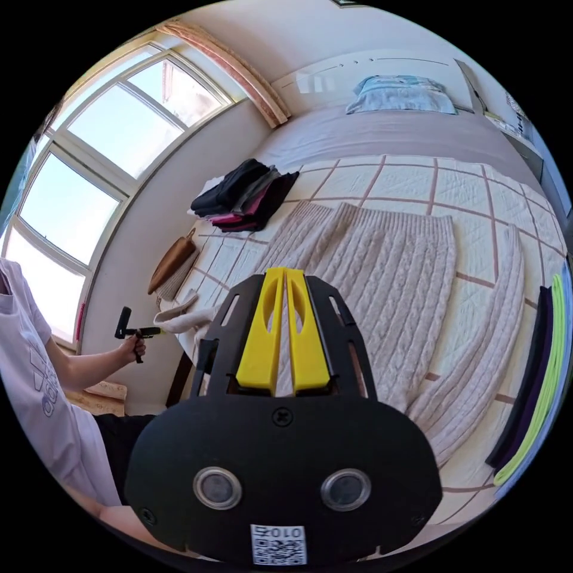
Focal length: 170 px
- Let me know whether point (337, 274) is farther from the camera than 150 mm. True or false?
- true
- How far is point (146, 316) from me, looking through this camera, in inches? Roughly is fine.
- around 43 in
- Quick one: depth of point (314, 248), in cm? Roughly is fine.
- around 37 cm
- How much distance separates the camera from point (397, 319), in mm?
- around 222 mm
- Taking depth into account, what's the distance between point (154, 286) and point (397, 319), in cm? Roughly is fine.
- around 105 cm
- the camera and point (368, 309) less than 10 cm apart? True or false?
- false
